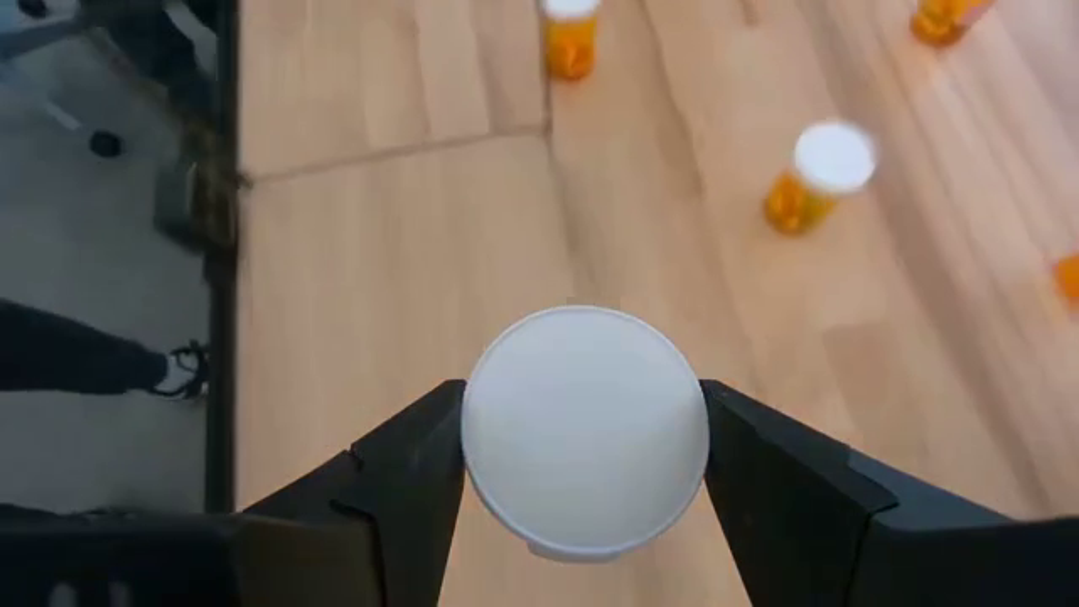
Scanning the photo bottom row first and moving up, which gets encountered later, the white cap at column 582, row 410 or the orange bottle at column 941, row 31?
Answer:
The orange bottle
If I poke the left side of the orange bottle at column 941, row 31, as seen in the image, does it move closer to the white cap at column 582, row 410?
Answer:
No
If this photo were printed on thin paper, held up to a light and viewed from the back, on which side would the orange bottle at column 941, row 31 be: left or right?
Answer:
Left
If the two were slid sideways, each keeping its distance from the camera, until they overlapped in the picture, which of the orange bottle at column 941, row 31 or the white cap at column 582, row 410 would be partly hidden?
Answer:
The orange bottle
